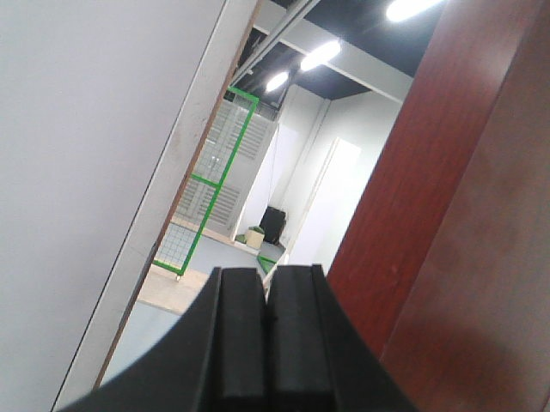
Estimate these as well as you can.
**What distance is there between the spot at 87,249 and the spot at 270,305 (centimeters)? Answer in JSON.**
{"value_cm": 44.7}

**Camera-to-white wall panel at 94,172 range (centimeters)? Answer in JSON.**
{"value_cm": 48.2}

**Farther one, the spot at 270,305 or the spot at 21,249? Answer in JSON.**
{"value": "spot at 21,249"}

**I want to know how far the spot at 106,86 is from the camera. [centimeters] Answer in JSON.**
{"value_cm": 47.0}

